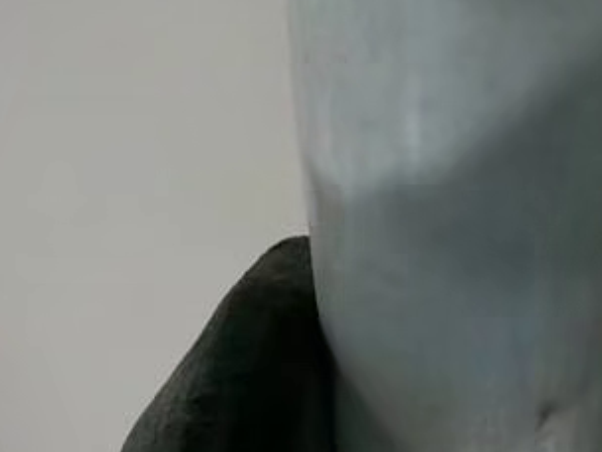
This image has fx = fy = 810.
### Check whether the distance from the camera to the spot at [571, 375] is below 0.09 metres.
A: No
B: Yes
B: Yes

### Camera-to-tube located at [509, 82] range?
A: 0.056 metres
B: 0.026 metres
A: 0.056 metres

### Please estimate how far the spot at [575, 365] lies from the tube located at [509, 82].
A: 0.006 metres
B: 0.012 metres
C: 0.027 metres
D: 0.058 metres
C: 0.027 metres

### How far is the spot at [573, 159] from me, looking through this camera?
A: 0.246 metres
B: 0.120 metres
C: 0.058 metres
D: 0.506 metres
C: 0.058 metres

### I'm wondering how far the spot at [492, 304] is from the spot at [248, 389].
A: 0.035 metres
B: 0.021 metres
B: 0.021 metres

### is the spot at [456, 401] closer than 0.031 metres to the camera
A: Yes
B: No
B: No

